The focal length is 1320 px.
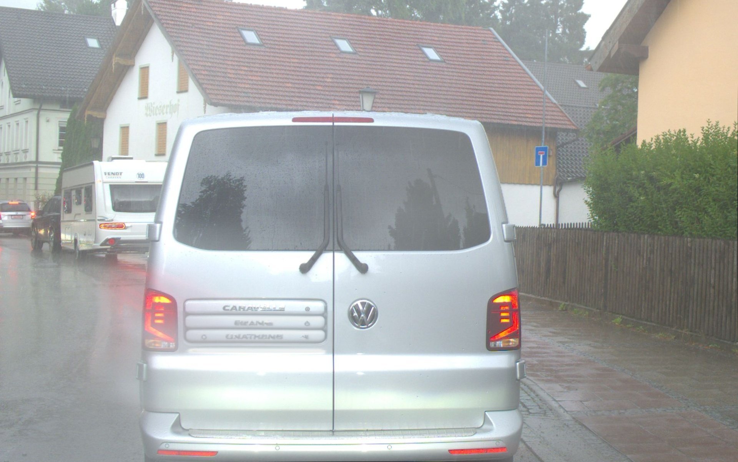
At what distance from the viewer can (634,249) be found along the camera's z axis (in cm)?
1601

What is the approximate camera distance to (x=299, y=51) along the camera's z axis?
49770 mm

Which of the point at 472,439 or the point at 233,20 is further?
the point at 233,20

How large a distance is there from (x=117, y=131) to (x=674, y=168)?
4354 cm

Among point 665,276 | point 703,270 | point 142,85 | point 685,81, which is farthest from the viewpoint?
point 142,85

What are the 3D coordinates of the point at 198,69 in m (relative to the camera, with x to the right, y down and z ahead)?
(-5.92, -5.49, 46.41)

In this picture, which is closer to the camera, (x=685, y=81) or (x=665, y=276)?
(x=665, y=276)

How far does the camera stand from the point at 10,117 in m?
77.9

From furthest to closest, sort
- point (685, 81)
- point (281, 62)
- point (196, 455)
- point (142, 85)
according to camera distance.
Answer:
point (142, 85) > point (281, 62) > point (685, 81) > point (196, 455)

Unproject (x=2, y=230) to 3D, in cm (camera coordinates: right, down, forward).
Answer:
(-1449, 18, 5246)

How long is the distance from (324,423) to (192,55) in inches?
1651

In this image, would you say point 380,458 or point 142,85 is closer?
point 380,458

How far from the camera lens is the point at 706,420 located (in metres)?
9.00

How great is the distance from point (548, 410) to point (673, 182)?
939cm

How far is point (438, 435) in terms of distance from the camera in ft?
19.4

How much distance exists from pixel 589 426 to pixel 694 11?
16514 mm

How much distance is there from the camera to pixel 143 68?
5356cm

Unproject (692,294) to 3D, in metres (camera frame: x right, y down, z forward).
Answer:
(3.50, 0.72, 14.14)

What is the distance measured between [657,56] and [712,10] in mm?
1405

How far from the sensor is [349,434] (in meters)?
5.88

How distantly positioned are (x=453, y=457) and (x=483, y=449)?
0.14 metres

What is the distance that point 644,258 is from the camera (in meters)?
15.6

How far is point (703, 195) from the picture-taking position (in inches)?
558
